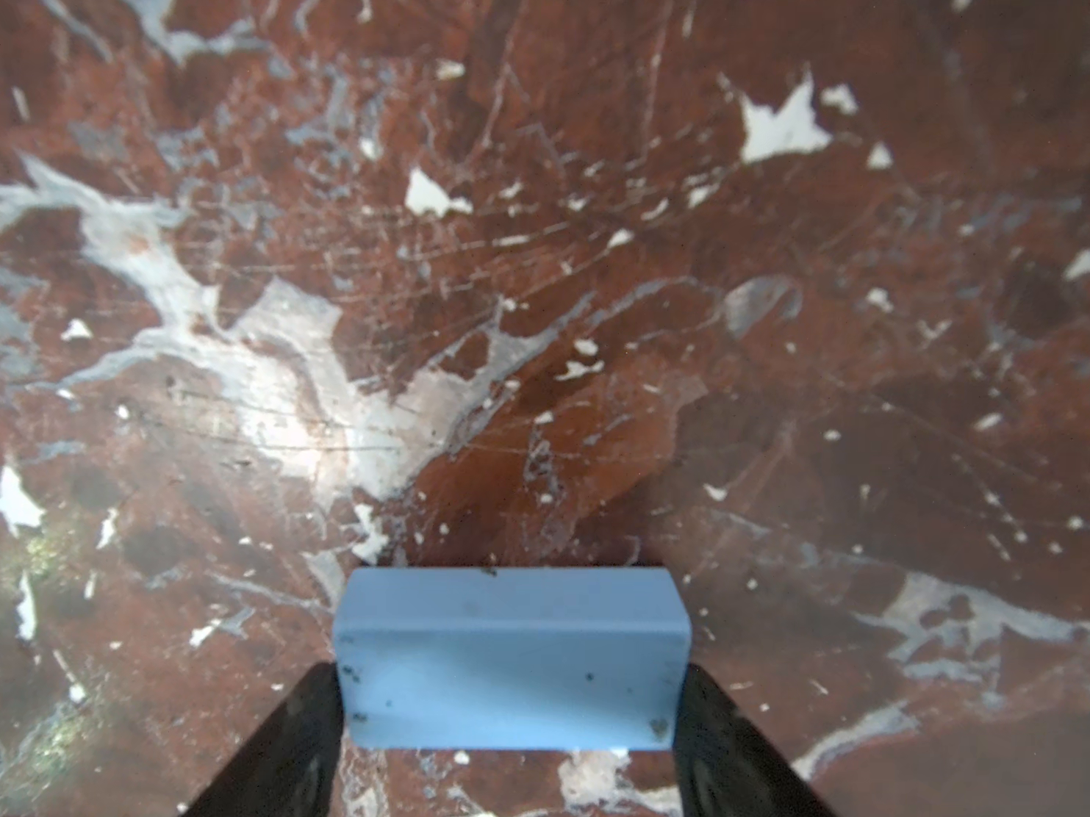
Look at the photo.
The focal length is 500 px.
<question>how big is the longer light blue block lengthwise
A: 5.9 centimeters B: 2.7 centimeters C: 1.8 centimeters D: 4.0 centimeters</question>
<answer>A: 5.9 centimeters</answer>
